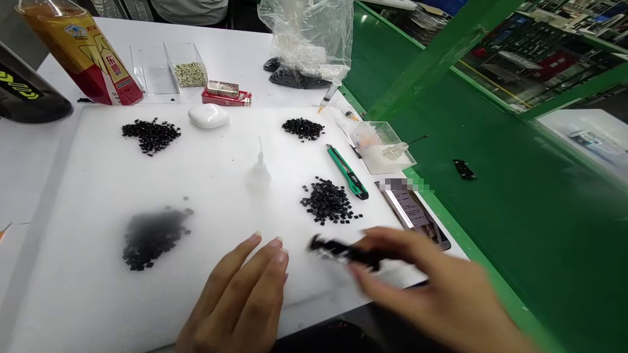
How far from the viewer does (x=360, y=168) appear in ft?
1.135

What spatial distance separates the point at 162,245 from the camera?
18.6 cm

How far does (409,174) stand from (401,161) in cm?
7.7

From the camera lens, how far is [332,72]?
464 millimetres

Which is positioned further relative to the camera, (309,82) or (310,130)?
(309,82)

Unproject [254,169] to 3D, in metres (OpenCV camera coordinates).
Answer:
(-0.069, -0.011, 0.214)

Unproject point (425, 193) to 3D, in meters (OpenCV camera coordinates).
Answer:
(0.223, 0.044, 0.427)

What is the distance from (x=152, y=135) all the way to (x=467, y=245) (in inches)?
21.29

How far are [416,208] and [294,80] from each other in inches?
17.10

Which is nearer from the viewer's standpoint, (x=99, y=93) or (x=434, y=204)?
(x=99, y=93)

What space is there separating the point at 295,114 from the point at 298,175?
178 mm

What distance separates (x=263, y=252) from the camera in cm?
17.1

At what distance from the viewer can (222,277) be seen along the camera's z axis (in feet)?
0.508

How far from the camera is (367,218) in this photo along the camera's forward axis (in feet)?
0.954

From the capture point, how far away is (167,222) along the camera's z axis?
0.201 metres

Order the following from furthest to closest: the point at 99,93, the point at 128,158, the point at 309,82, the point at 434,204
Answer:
the point at 309,82, the point at 434,204, the point at 99,93, the point at 128,158

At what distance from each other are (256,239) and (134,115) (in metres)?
0.315

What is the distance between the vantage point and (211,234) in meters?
0.212

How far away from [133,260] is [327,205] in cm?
23.4

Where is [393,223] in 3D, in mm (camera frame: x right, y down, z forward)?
(114, 91, 302)

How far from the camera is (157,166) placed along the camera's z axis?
23.1cm

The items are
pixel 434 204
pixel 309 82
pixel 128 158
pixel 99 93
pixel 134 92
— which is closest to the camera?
pixel 128 158
